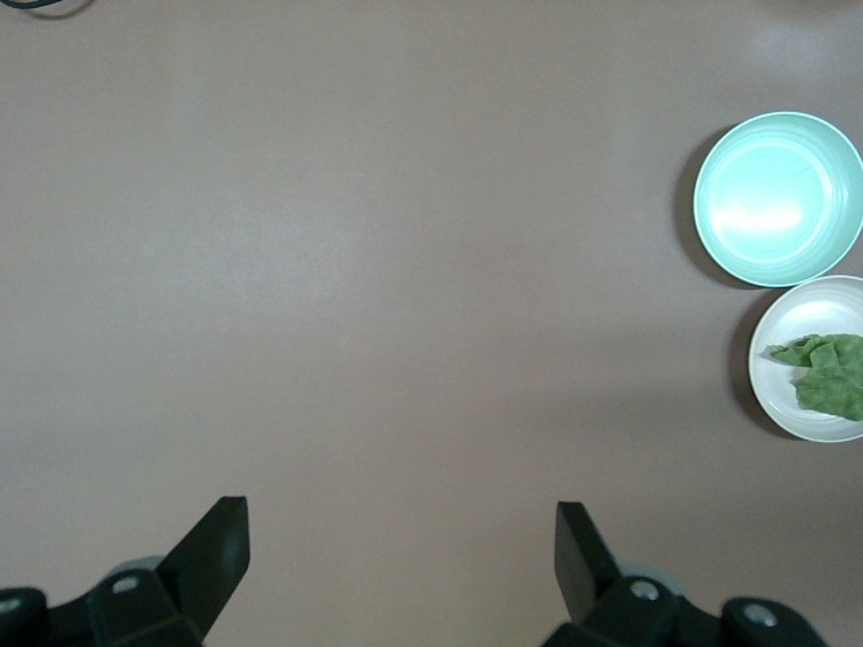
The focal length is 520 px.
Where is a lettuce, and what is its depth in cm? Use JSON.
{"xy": [824, 372], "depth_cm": 61.8}
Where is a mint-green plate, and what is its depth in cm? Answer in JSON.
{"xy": [780, 198], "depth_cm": 61.2}
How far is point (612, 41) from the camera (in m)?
0.608
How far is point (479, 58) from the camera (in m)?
0.612
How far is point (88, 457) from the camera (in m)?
0.659
